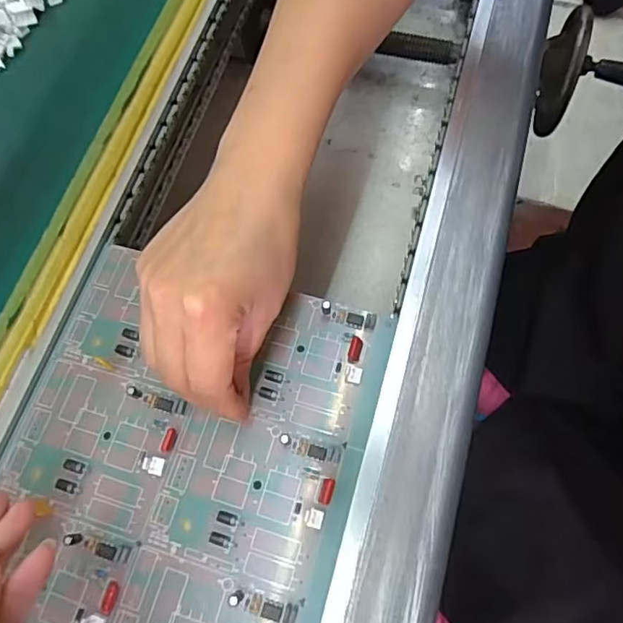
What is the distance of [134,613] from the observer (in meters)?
0.274

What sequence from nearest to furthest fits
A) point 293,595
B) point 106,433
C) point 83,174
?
point 293,595 < point 106,433 < point 83,174

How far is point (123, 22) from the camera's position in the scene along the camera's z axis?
0.394 metres

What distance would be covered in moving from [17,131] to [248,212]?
21.0cm

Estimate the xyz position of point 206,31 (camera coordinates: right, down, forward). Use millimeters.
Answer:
(-76, -203, 395)

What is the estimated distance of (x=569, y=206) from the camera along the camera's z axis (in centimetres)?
57.9

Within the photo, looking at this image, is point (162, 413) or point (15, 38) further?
point (15, 38)

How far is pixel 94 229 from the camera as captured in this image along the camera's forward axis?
341 millimetres

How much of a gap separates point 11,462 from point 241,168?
0.194 metres

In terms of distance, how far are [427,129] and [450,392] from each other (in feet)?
0.895

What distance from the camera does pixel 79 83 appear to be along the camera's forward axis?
37.4cm

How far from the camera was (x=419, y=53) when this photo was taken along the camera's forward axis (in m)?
0.466

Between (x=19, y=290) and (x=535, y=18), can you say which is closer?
(x=19, y=290)

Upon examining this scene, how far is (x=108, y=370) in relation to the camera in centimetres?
31.4

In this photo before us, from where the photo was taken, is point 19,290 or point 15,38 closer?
point 19,290

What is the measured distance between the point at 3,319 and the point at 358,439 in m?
0.205

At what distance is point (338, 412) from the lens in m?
0.300

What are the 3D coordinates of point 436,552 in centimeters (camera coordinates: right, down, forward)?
(5.7, 10.8, 26.4)

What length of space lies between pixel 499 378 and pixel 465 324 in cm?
9.3

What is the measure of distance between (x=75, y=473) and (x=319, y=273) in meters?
0.222

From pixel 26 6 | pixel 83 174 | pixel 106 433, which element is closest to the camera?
pixel 106 433

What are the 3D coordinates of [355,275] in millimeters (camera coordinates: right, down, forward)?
(34, -29, 437)

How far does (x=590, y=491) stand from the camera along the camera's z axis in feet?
0.959
